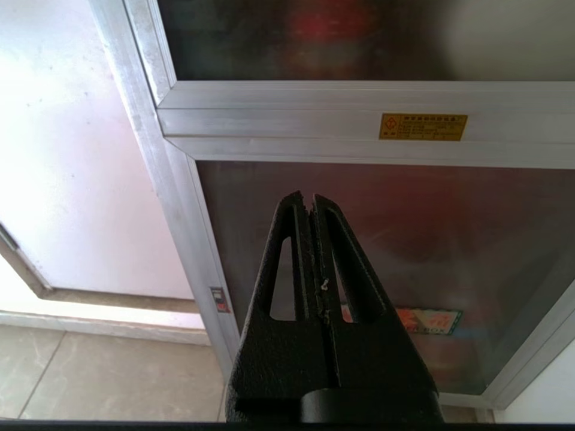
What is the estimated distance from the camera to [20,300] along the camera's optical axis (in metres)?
1.185

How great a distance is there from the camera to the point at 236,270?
64.5 cm

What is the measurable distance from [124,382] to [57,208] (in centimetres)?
58.7

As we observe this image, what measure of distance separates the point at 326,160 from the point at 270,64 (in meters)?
0.124

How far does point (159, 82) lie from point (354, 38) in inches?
8.27

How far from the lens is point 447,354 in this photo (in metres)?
0.747

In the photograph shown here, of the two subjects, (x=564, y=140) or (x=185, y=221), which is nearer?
(x=564, y=140)

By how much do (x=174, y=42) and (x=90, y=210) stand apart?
2.095 ft

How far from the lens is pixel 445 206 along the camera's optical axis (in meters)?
0.490

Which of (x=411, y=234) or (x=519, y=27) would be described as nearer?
(x=519, y=27)

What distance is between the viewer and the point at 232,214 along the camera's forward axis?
0.552 metres

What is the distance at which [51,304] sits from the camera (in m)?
1.176

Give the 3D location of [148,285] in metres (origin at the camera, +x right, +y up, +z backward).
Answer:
(-0.397, -0.200, -1.094)

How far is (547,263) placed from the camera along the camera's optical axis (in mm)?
536

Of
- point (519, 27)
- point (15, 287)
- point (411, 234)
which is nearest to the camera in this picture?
point (519, 27)

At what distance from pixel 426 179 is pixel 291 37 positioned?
0.740 ft

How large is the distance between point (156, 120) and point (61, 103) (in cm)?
37.5

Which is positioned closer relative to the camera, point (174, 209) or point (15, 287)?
point (174, 209)

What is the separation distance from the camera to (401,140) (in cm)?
42.4

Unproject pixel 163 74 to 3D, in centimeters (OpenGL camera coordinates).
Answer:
(-13.4, 15.1, -41.2)

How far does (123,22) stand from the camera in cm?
37.6

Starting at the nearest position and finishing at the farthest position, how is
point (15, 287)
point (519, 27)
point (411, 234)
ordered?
point (519, 27) < point (411, 234) < point (15, 287)

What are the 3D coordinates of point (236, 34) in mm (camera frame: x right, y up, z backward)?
(-51, 180, -383)
